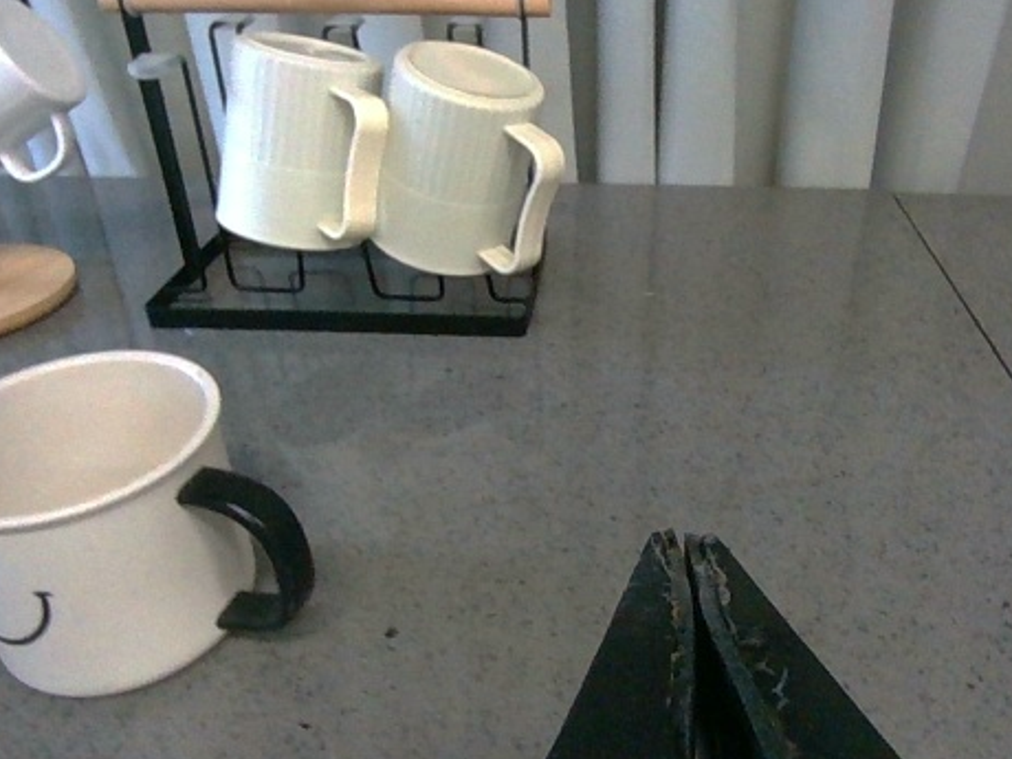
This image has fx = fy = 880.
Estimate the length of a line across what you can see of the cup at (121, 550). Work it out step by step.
Real span ≈ 12.2 cm
Opposite edges: (15, 373), (189, 663)
Span in pixels = √((189 - 15)² + (663 - 373)²) = 338 px
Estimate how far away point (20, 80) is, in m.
0.467
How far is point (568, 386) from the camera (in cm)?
47.2
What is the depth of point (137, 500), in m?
0.262
